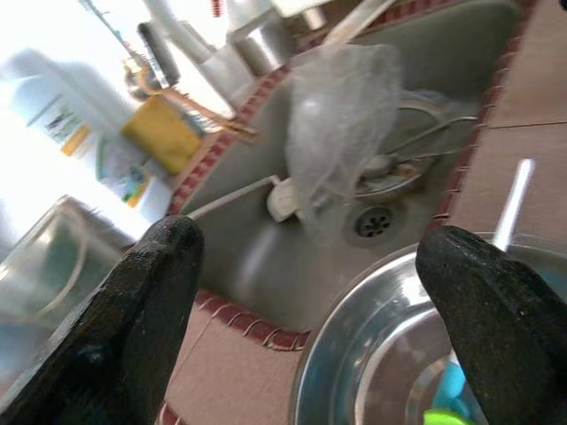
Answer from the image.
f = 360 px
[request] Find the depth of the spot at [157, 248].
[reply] roughly 0.078 m
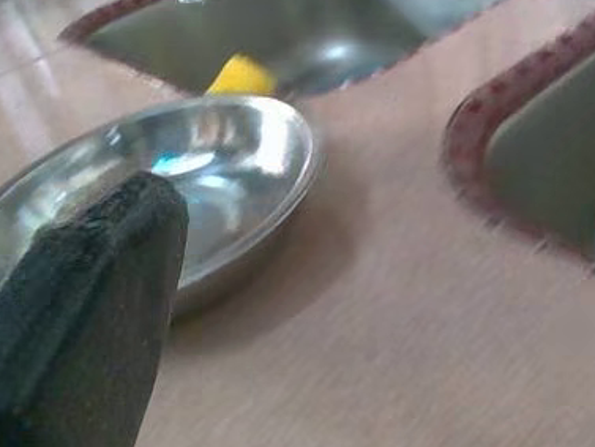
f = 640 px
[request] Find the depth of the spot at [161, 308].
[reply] roughly 0.091 m
